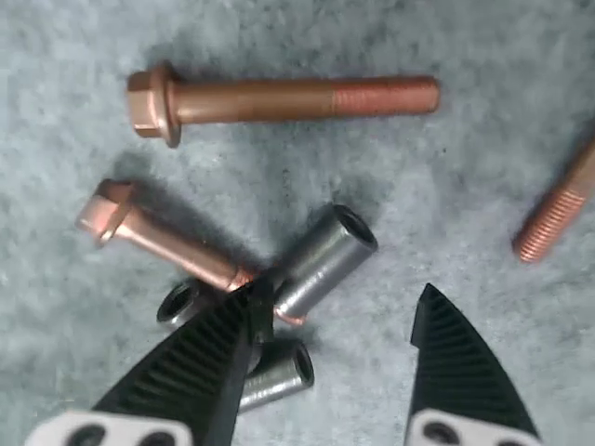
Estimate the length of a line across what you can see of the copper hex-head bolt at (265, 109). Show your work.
True size ≈ 6.0 cm
Endpoints: (128, 102), (377, 116)
Size in the image = sqrt((377 - 128)^2 + (116 - 102)^2) = 249 px
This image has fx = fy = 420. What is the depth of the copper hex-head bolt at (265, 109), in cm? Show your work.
Distance from the camera = focal length * true size / size in the image = 420 * 6.0 / 249 = 10.1 cm
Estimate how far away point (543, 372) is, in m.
0.173
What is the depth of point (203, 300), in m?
0.130
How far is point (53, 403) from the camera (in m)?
0.168
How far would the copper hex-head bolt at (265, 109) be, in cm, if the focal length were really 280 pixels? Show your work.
Distance from the camera = focal length * true size / size in the image = 280 * 6.0 / 249 = 6.7 cm
